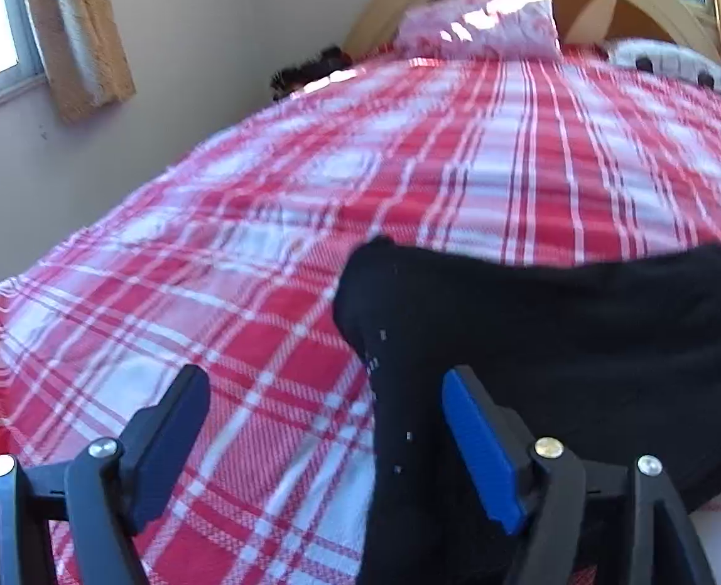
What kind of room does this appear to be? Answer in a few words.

A bedroom

Based on this photo, what's the distance between the spot at (81, 99) and the bed at (399, 194)? Give it in mm. Answer in JSON.

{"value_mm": 1136}

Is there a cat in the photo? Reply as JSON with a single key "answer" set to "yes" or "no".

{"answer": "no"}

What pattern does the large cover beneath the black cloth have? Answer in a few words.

Red and white plaid

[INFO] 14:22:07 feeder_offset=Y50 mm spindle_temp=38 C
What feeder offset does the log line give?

The log line gives a feeder offset of Y50 mm.

